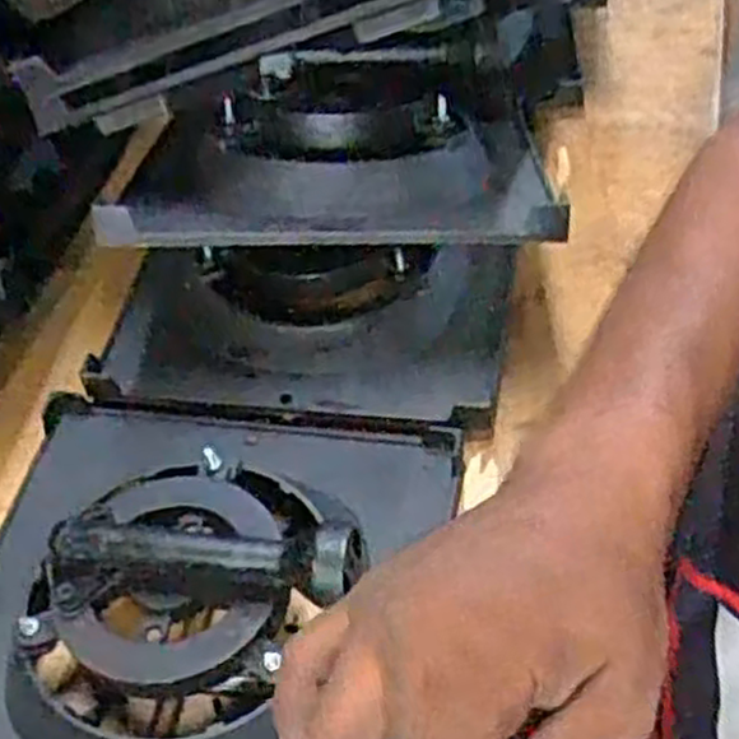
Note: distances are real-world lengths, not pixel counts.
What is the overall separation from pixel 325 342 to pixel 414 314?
0.069 m

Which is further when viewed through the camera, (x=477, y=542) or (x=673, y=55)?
(x=673, y=55)

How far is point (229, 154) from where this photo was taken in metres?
0.680

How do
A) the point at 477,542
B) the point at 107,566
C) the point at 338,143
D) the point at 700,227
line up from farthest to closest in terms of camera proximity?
1. the point at 338,143
2. the point at 107,566
3. the point at 700,227
4. the point at 477,542

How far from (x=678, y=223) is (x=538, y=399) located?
0.311 meters

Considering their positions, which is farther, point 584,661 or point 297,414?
point 297,414

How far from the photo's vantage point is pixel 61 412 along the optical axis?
27.84 inches

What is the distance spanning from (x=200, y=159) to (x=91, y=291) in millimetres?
188

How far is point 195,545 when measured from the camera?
533 millimetres

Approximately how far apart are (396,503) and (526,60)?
17.19 inches

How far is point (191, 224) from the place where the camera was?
0.642 m

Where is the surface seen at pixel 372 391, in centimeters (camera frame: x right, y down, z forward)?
(0.3, 1.7, 70.6)

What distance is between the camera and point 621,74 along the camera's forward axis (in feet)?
3.110

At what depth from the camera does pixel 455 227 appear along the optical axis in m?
0.639

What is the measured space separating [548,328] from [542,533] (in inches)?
18.54

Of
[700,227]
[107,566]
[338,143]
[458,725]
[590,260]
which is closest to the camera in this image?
[458,725]

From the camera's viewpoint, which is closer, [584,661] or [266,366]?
[584,661]

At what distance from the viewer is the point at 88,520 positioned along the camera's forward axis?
574mm

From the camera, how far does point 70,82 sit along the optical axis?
63.2cm

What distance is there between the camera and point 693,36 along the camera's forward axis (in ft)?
3.226

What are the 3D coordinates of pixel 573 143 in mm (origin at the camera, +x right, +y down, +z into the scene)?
(179, -195, 884)

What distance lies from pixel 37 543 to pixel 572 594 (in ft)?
1.587

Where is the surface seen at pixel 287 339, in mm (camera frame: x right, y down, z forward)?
(-59, -20, 727)
